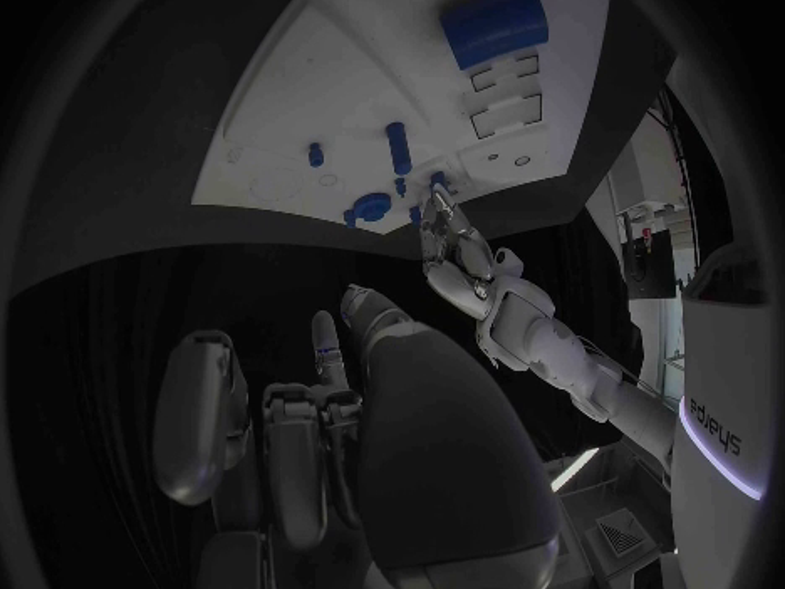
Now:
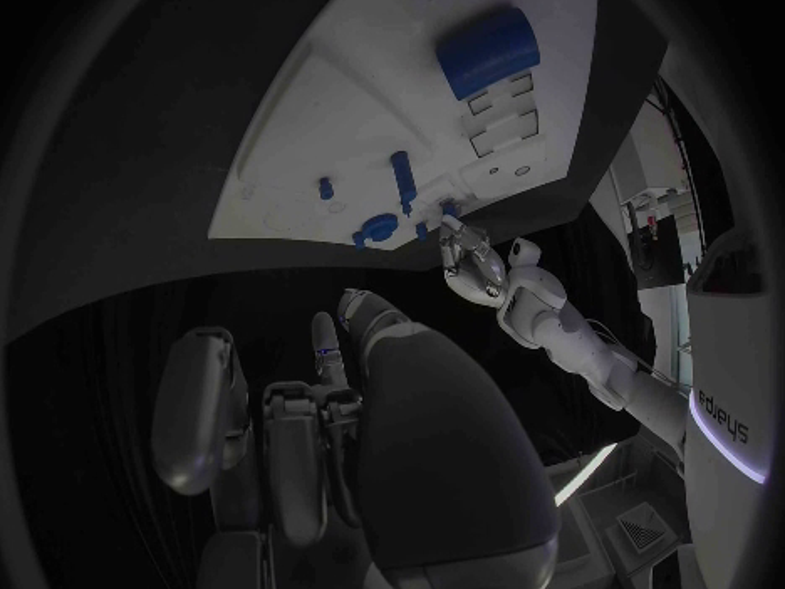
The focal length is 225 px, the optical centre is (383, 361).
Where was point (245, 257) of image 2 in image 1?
[231, 228]
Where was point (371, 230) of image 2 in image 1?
[363, 209]
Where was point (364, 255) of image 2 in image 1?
[355, 237]
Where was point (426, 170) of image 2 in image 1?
[424, 147]
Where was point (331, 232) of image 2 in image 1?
[321, 207]
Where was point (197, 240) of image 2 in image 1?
[180, 206]
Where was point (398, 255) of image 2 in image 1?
[390, 240]
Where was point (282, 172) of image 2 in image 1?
[270, 133]
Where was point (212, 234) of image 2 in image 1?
[196, 199]
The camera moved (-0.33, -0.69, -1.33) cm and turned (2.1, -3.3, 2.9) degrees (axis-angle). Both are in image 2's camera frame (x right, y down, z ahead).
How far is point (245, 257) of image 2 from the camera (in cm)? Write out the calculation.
In image 1: (231, 228)
Lens distortion: too large to triangulate
Depth ≈ 29.8 cm
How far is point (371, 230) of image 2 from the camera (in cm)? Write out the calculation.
In image 1: (363, 209)
Lens distortion: too large to triangulate
Depth ≈ 33.1 cm
